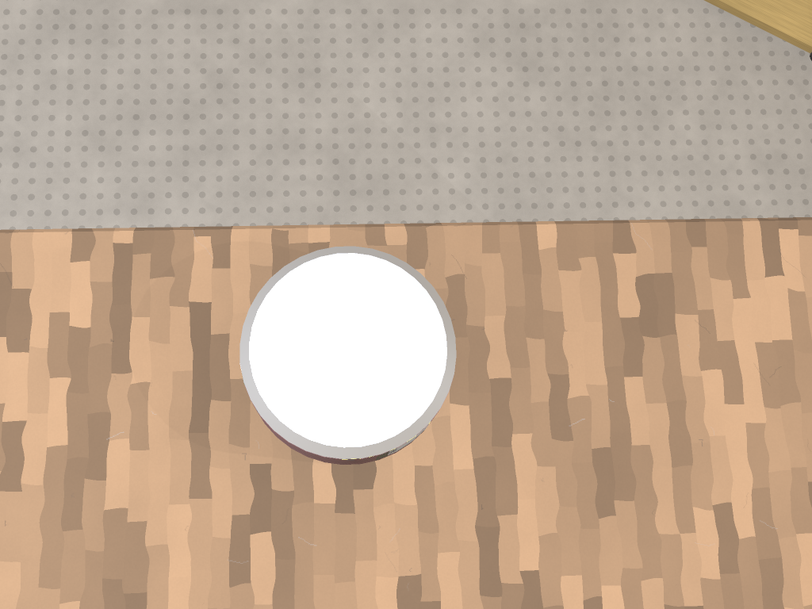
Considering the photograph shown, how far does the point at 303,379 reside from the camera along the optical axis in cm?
41.1

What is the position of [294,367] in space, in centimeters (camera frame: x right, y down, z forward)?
(-4.3, 2.4, 41.2)

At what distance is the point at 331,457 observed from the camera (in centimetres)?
41.0

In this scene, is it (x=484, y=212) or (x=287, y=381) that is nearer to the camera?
(x=287, y=381)

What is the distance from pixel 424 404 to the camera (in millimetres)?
412

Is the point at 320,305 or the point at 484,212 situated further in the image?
the point at 484,212

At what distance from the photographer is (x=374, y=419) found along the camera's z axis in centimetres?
40.9

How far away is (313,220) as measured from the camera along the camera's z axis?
132.0 cm

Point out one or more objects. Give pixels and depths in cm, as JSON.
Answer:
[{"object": "can", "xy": [347, 354], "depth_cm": 41.4}]

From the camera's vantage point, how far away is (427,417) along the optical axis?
1.353 ft

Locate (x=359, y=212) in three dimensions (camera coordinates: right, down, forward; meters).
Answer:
(-0.058, -0.114, 1.326)

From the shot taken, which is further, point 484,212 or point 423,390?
point 484,212

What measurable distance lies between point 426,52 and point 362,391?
1.035 m

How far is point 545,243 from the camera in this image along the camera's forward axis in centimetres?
46.6

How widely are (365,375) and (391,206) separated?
3.051ft

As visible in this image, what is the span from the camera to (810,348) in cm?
46.3

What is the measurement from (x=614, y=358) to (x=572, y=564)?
0.290ft

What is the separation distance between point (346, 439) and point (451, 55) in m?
1.049
